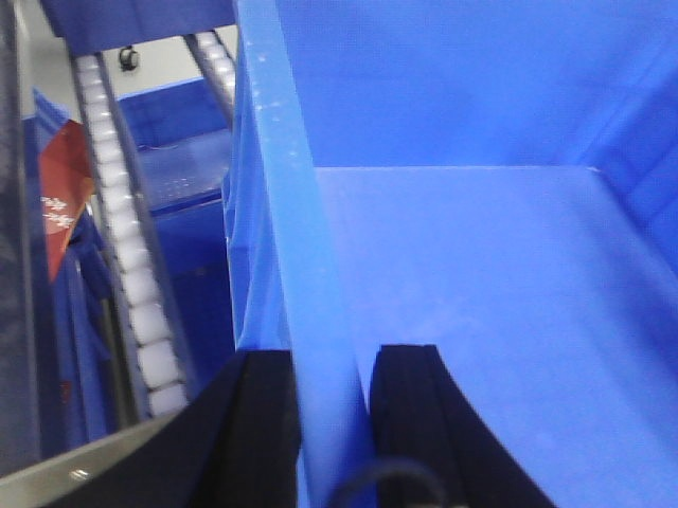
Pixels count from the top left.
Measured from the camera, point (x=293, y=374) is 10.3 cm away.
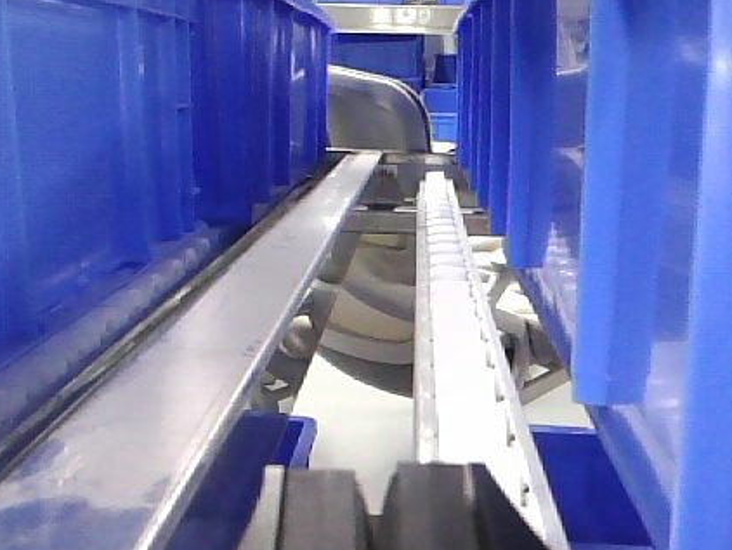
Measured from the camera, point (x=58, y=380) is 32.7 cm away.
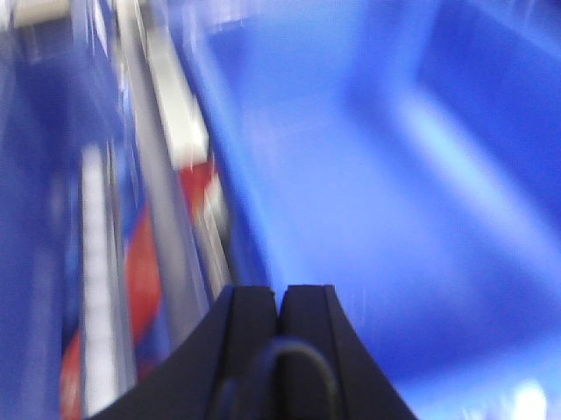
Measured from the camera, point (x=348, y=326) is 9.4 cm away.
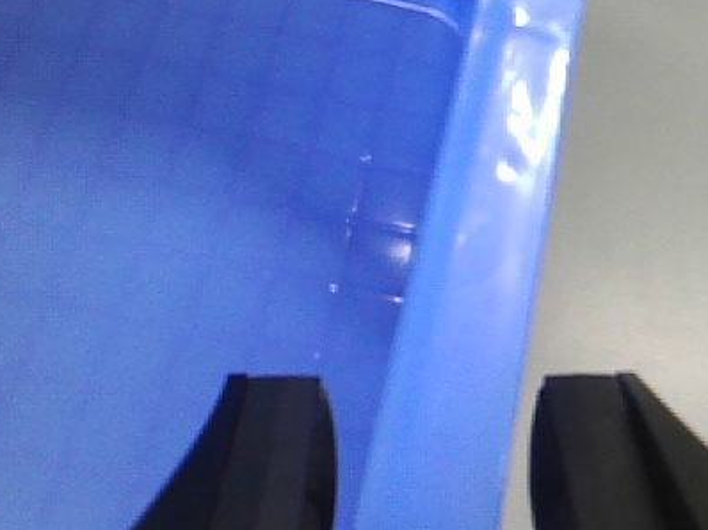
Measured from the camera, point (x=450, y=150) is 16.9 cm away.
